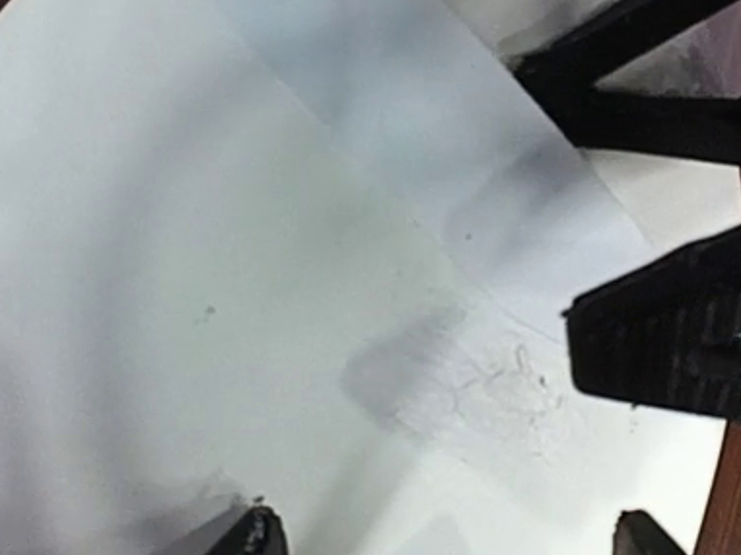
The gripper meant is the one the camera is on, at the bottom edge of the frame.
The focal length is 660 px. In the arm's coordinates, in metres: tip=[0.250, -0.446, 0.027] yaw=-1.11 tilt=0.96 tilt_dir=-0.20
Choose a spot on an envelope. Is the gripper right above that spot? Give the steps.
Envelope: at (123, 302)
Going straight down, the gripper lands at: (370, 522)
Gap right in the image ≈ -0.046 m
Gap up in the image ≈ 0.035 m
Image right, in the arm's axes = (cos(yaw), sin(yaw)) = (cos(-1.11), sin(-1.11)) = (0.445, -0.896)
Image up, in the arm's axes = (-sin(yaw), cos(yaw)) = (0.896, 0.445)
Move = gap right × image right + gap up × image up = -0.046 × (0.445, -0.896) + 0.035 × (0.896, 0.445) = (0.011, 0.057) m
Target = tip + move = (0.250, -0.446) + (0.011, 0.057) = (0.261, -0.389) m
Distance to move = √(0.011² + 0.057²) = 0.058 m
Lined up (within 0.02 m)? 0.058 ≥ 0.02, so no
